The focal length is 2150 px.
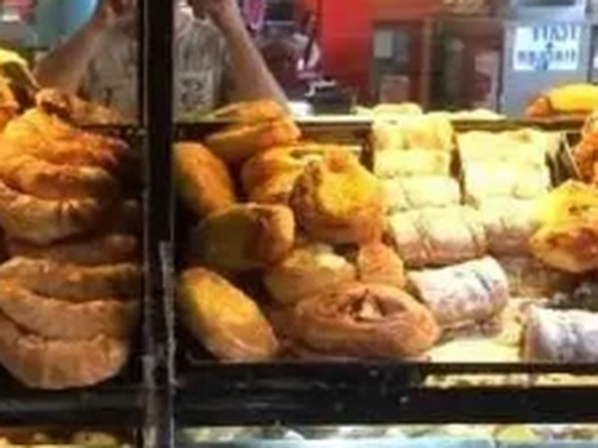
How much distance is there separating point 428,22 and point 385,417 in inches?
31.4

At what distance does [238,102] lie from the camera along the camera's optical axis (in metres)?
3.06

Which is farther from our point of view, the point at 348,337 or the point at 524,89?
the point at 524,89

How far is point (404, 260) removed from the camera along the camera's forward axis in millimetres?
2747

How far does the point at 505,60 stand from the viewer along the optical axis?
10.4 feet

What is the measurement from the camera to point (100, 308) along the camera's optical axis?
2466 millimetres

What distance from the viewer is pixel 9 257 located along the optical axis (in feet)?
8.37

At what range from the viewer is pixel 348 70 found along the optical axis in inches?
123

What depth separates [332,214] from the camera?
8.82 ft

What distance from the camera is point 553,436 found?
3.29m

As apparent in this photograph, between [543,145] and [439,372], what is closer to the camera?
[439,372]

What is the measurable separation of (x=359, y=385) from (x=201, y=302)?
0.21 m

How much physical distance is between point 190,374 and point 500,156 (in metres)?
0.70

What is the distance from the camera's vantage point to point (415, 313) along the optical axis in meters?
2.54

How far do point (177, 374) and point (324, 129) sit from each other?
2.26ft

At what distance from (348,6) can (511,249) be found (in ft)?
1.56

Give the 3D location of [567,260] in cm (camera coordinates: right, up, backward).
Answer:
(34, -5, -274)

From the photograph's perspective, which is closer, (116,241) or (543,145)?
(116,241)

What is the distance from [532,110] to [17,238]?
0.92 m

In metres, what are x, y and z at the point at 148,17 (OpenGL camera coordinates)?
(-0.17, 0.23, -2.38)

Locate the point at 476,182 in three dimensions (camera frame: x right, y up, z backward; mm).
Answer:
(238, 55, -2910)
